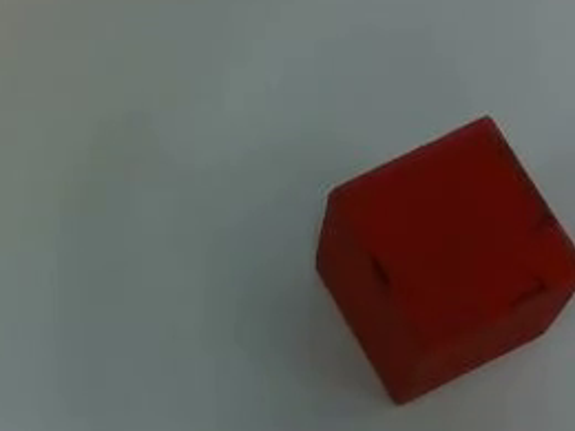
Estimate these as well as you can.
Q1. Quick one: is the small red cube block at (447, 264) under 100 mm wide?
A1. yes

